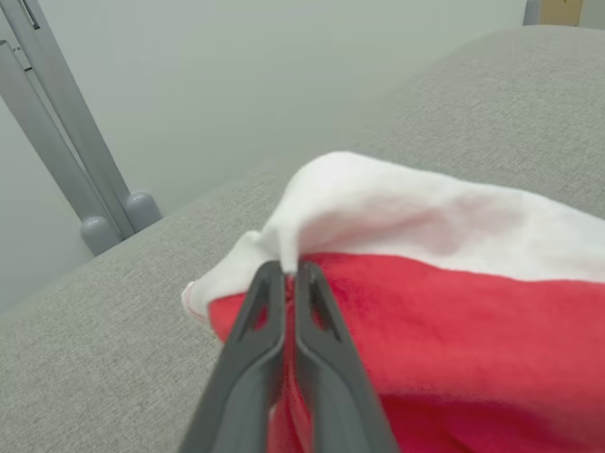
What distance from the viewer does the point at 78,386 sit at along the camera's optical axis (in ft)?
0.719

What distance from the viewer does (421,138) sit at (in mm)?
373

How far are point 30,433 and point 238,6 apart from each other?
0.547m

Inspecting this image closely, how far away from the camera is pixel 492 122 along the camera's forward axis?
1.237 ft

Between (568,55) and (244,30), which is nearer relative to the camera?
(568,55)

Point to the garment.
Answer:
(556,367)

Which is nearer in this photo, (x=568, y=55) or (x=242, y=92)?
(x=568, y=55)

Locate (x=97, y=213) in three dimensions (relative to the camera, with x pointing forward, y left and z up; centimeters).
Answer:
(58.3, 27.7, 1.8)

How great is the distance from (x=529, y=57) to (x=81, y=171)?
1.742 feet

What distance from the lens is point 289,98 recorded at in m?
0.702

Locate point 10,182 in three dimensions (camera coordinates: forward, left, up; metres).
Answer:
(0.496, 0.341, 0.052)

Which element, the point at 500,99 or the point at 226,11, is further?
the point at 226,11

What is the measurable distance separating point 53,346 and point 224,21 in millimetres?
478

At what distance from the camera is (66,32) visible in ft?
1.551

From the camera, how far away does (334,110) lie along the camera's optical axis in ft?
2.525

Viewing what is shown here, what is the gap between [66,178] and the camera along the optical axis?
1.767 feet

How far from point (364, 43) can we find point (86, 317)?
25.47 inches

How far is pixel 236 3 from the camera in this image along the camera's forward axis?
580 mm
